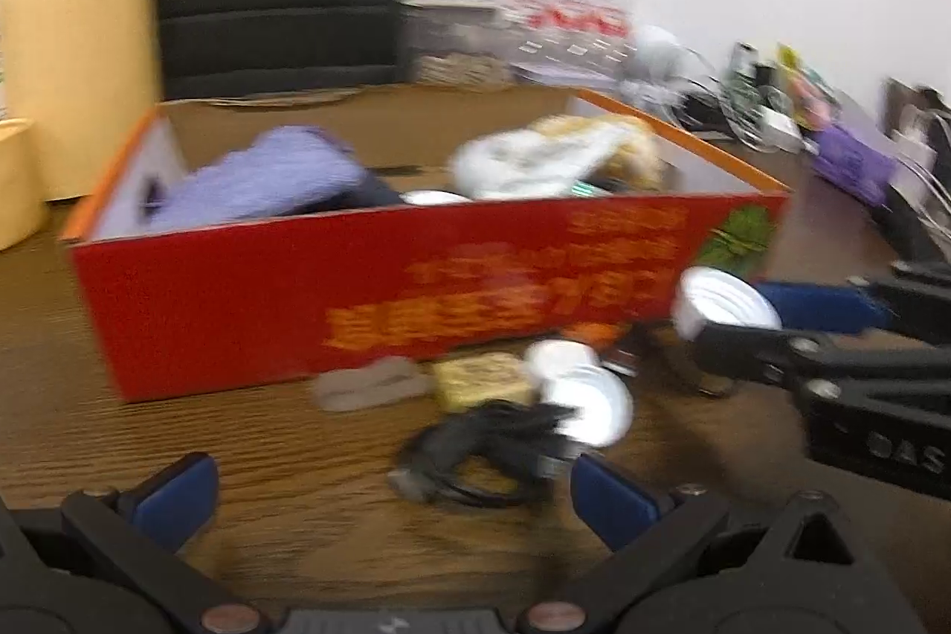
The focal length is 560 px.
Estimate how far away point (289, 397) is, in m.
0.21
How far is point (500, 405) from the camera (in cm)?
18.8
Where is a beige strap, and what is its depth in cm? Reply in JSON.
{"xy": [370, 385], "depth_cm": 21.0}
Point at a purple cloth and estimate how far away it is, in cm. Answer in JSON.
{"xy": [266, 181], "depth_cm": 22.6}
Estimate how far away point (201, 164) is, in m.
0.37
